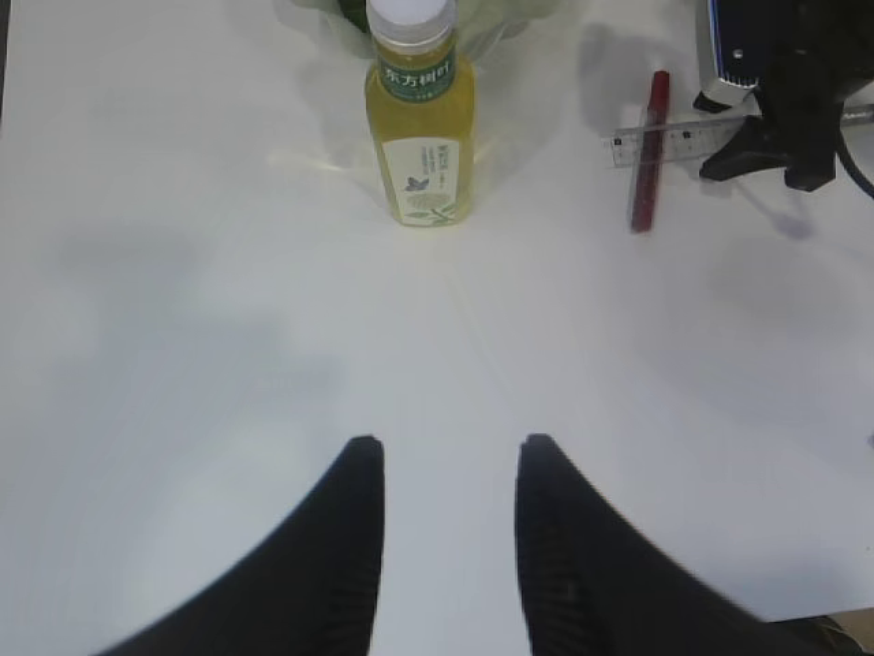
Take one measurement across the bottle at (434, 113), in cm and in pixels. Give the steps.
True size ≈ 5.9 cm
Opposite edges: (368, 113), (474, 113)
Size in pixels = 474 − 368 = 106 px
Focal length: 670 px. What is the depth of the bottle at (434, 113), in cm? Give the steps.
Depth = focal length × true size ÷ size in pixels = 670 × 5.9 ÷ 106 = 37.3 cm
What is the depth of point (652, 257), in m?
0.478
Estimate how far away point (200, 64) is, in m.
0.535
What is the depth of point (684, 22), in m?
0.533
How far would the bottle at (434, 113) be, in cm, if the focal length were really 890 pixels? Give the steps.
Depth = focal length × true size ÷ size in pixels = 890 × 5.9 ÷ 106 = 49.5 cm
